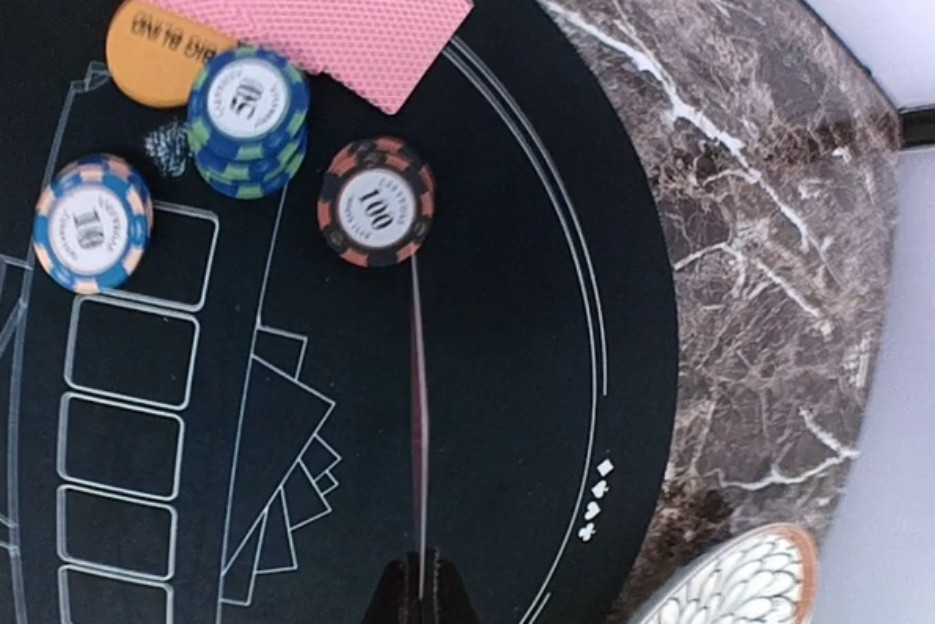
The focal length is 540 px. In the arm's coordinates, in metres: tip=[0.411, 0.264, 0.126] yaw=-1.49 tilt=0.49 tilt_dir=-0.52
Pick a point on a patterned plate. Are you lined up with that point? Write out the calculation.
Patterned plate: pixel (726, 621)
Where the gripper would land: (338, 438)
Gap right in the picture ≈ 0.238 m
Gap up in the picture ≈ -0.159 m
Picture right, in the arm's axes = (cos(yaw), sin(yaw)) = (cos(-1.49), sin(-1.49)) = (0.081, -0.997)
Picture up, in the arm's axes = (-sin(yaw), cos(yaw)) = (0.997, 0.081)
Move = gap right × picture right + gap up × picture up = 0.238 × (0.081, -0.997) + (-0.159) × (0.997, 0.081) = (-0.139, -0.250) m
Goal = tip + move = (0.411, 0.264) + (-0.139, -0.250) = (0.272, 0.014) m
Distance to move = √((-0.139)² + (-0.250)²) = 0.286 m
Lined up (within 0.02 m)? 0.286 ≥ 0.02, so no
